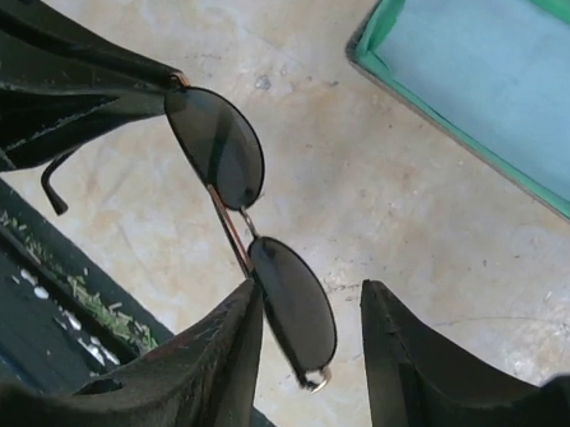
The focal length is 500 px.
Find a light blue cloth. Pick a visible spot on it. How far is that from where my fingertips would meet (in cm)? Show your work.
Where the fingertips would meet: at (313, 288), depth ≈ 14.9 cm
Light blue cloth: at (546, 96), depth ≈ 24.8 cm
Ahead = object depth − fingertip depth = 24.8 − 14.9 = 9.9 cm
Right of the fingertips ≈ 11.4 cm
Down from the fingertips ≈ -8.2 cm
Straight-line distance = √(ahead² + right² + down²) = √(9.9² + 11.4² + (-8.2)²) = 17.2 cm
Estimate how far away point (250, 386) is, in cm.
12.0
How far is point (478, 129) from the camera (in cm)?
26.2
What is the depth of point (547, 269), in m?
0.259
